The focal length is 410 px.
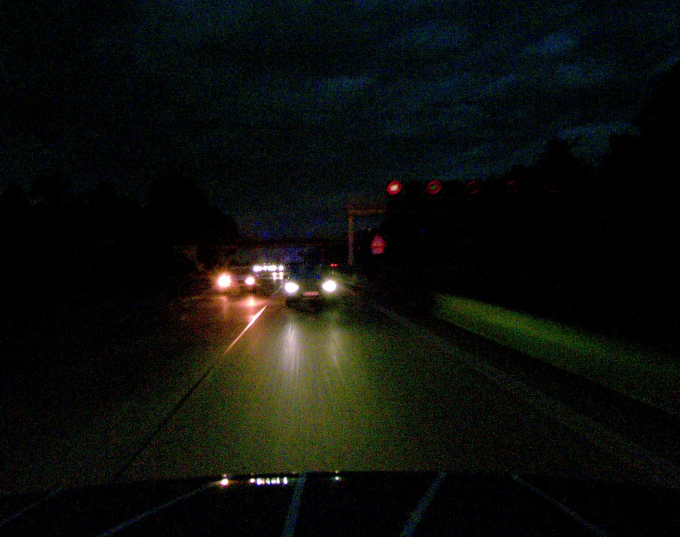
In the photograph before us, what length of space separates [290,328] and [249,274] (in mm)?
14825

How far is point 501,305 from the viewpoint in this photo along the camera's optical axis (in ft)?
25.3

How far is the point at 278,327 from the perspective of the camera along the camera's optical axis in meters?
10.6

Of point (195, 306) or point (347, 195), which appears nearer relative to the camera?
point (195, 306)

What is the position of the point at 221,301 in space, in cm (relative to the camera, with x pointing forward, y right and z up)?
(1825, -532, -149)

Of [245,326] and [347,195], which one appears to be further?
[347,195]

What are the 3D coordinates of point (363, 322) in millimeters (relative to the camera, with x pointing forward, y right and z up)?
(10928, 608, -1418)

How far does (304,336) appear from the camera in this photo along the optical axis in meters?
9.29

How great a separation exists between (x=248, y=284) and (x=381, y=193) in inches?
863

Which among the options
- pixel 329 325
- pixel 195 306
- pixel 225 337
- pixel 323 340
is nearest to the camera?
pixel 323 340

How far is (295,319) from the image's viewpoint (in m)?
12.0

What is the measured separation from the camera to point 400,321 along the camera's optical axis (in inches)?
433

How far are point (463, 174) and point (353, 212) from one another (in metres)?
11.2

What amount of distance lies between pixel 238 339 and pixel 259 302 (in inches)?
339

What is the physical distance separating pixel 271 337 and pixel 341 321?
8.48 ft

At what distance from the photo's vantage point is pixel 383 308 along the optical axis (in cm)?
1396

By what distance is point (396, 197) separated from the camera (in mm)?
39681

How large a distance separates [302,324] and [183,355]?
12.7ft

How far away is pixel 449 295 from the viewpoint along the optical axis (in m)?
10.4

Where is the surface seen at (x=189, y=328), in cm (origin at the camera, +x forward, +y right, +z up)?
(1069, -400, -160)

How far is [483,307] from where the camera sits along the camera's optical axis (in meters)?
8.52

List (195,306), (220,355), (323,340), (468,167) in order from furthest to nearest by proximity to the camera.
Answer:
(468,167) > (195,306) > (323,340) > (220,355)

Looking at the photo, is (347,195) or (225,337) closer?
(225,337)
